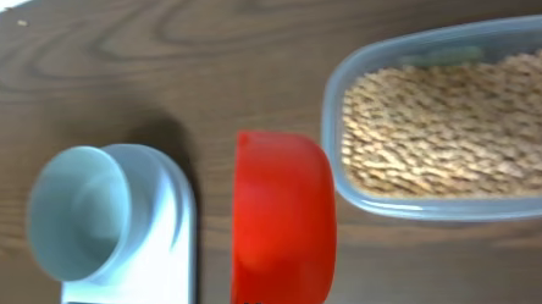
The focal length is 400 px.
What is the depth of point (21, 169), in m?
0.507
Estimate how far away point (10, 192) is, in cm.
51.0
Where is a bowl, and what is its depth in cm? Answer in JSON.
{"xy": [484, 42], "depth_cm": 24.6}
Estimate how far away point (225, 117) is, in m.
0.391
